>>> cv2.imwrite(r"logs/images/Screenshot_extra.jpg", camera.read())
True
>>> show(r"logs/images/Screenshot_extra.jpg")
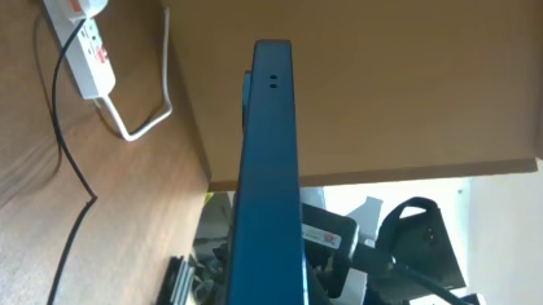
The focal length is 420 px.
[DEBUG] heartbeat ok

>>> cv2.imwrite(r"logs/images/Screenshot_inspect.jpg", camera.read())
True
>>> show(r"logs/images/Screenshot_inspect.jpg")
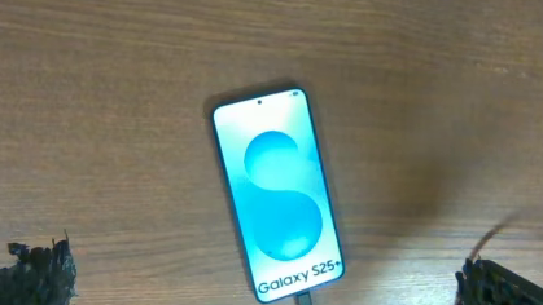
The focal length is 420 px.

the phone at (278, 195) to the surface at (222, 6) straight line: 5.8 inches
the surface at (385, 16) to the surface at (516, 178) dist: 7.8 inches
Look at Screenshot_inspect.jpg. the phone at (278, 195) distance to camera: 12.7 inches
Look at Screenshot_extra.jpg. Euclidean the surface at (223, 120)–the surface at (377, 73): 14.4 inches
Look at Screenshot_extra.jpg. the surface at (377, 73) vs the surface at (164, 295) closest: The surface at (164, 295)
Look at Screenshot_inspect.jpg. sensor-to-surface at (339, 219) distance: 13.7 inches
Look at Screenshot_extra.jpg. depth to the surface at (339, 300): 9.2 inches
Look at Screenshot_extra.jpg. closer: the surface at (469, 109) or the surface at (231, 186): The surface at (469, 109)
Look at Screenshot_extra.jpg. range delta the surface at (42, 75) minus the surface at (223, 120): -21.0 inches
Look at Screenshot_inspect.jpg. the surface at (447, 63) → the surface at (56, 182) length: 12.8 inches
